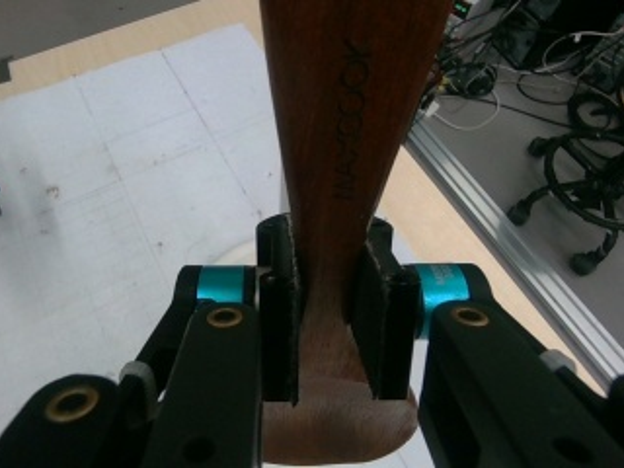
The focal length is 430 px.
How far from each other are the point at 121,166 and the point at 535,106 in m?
1.44

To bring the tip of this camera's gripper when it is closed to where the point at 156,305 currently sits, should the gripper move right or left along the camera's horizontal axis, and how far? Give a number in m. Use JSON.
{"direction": "left", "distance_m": 0.163}

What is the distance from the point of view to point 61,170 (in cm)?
49.7

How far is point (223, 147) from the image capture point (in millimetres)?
533

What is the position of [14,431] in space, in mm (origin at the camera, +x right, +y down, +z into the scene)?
(-35, 23, 46)

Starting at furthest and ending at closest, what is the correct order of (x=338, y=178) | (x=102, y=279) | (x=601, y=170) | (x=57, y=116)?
(x=601, y=170) > (x=57, y=116) > (x=102, y=279) > (x=338, y=178)

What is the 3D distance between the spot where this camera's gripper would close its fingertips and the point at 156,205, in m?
0.42

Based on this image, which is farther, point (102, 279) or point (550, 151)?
point (550, 151)

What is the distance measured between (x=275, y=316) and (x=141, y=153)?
502mm

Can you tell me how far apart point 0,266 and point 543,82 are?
168.7 cm

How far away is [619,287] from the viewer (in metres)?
1.24

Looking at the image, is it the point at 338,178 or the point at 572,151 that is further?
the point at 572,151

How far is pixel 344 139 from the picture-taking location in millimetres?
68

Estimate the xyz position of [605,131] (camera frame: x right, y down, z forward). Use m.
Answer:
(0.882, -0.310, 1.352)

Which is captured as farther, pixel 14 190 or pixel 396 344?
pixel 14 190

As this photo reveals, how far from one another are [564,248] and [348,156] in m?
1.40

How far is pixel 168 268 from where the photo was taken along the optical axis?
0.45 metres

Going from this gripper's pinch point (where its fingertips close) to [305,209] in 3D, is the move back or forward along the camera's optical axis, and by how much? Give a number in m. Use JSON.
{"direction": "back", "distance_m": 0.033}

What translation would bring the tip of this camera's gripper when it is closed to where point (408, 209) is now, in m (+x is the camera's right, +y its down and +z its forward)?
(0.117, -0.036, 0.417)

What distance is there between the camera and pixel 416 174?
0.56m

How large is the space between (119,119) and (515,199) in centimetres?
116.2

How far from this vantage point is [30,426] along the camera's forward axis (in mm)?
47

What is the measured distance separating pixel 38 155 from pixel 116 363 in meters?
0.29

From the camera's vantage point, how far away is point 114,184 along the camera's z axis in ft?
1.62

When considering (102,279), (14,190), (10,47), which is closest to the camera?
(102,279)

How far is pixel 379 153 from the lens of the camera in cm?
7.0

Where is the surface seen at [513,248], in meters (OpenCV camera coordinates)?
(0.570, 0.042, 1.255)
